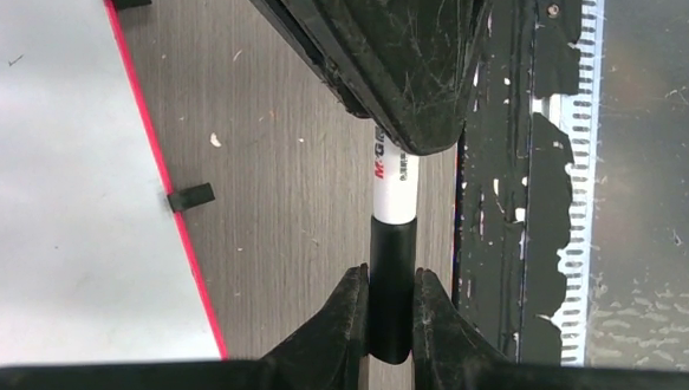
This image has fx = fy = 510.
- Could you estimate how far the spot at pixel <141, 223> is from the camera?
[1] 653mm
[2] 2389mm
[3] 1249mm
[4] 341mm
- 4
- Between the spot at pixel <155, 280> and the marker at pixel <395, 184>, which is nearer the lens?
[1] the marker at pixel <395, 184>
[2] the spot at pixel <155, 280>
- 1
- Give me the range from the camera to the spot at pixel <72, 110>.
[1] 553mm
[2] 318mm
[3] 1679mm
[4] 964mm
- 2
- Quick one: how much further out is the spot at pixel <97, 14> than the spot at pixel <2, 19>?
[1] 16mm
[2] 45mm
[3] 27mm
- 2
- How far does the spot at pixel <470, 195> lie from the point of view of this shot?
[1] 248mm
[2] 1247mm
[3] 425mm
[4] 728mm
- 3
- distance from camera to the spot at pixel <228, 95>?
[1] 189mm
[2] 391mm
- 2
